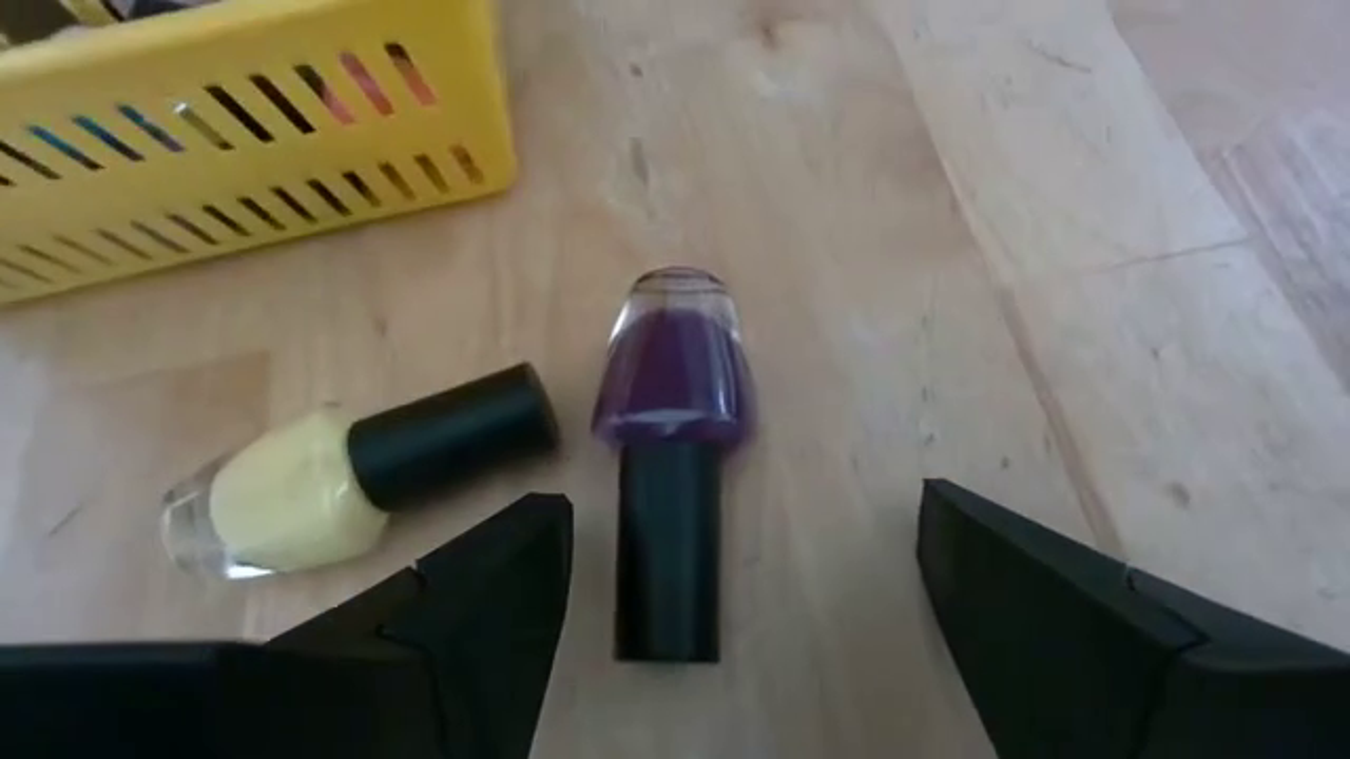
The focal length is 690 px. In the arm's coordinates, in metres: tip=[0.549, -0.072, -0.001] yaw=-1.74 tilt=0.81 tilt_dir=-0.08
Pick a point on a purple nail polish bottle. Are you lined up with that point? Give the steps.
Purple nail polish bottle: at (673, 456)
Going straight down, the gripper lands at: (743, 505)
Error right in the image ≈ -0.010 m
Error up in the image ≈ 0.003 m
Image right, in the arm's axes = (cos(yaw), sin(yaw)) = (cos(-1.74), sin(-1.74)) = (-0.168, -0.986)
Image up, in the arm's axes = (-sin(yaw), cos(yaw)) = (0.986, -0.168)
Move = error right × image right + error up × image up = -0.010 × (-0.168, -0.986) + 0.003 × (0.986, -0.168) = (0.005, 0.009) m
Target = tip + move = (0.549, -0.072) + (0.005, 0.009) = (0.554, -0.063) m
Distance to move = √(0.005² + 0.009²) = 0.010 m
Lined up (within 0.02 m)? 0.010 < 0.02, so yes
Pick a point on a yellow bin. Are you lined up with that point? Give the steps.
Yellow bin: at (233, 106)
Going straight down, the gripper lands at: (743, 505)
Error right in the image ≈ -0.076 m
Error up in the image ≈ 0.054 m
Image right, in the arm's axes = (cos(yaw), sin(yaw)) = (cos(-1.74), sin(-1.74)) = (-0.168, -0.986)
Image up, in the arm's axes = (-sin(yaw), cos(yaw)) = (0.986, -0.168)
Move = error right × image right + error up × image up = -0.076 × (-0.168, -0.986) + 0.054 × (0.986, -0.168) = (0.066, 0.066) m
Target = tip + move = (0.549, -0.072) + (0.066, 0.066) = (0.615, -0.006) m
Distance to move = √(0.066² + 0.066²) = 0.093 m
Lined up (within 0.02 m)? 0.093 ≥ 0.02, so no
